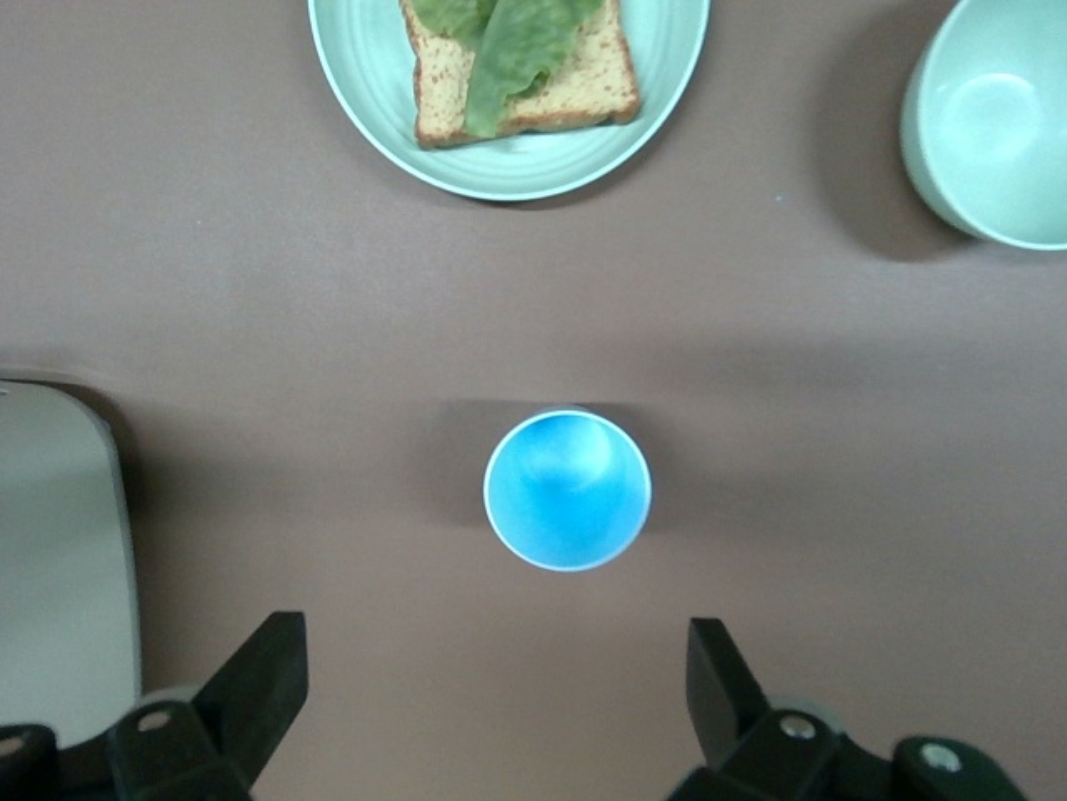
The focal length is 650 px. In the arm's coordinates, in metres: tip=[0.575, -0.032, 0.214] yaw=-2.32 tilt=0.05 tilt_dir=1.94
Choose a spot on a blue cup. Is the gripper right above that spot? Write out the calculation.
Blue cup: at (569, 483)
Spot straight below the gripper: (528, 467)
Offset right in the image ≈ 0.024 m
Offset up in the image ≈ -0.011 m
Image right, in the arm's axes = (cos(yaw), sin(yaw)) = (cos(-2.32), sin(-2.32)) = (-0.681, -0.732)
Image up, in the arm's axes = (-sin(yaw), cos(yaw)) = (0.732, -0.681)
Move = offset right × image right + offset up × image up = 0.024 × (-0.681, -0.732) + (-0.011) × (0.732, -0.681) = (-0.024, -0.010) m
New position = tip + move = (0.575, -0.032) + (-0.024, -0.010) = (0.551, -0.042) m
Length of the move = √((-0.024)² + (-0.010)²) = 0.026 m
Lined up (within 0.02 m)? 0.026 ≥ 0.02, so no
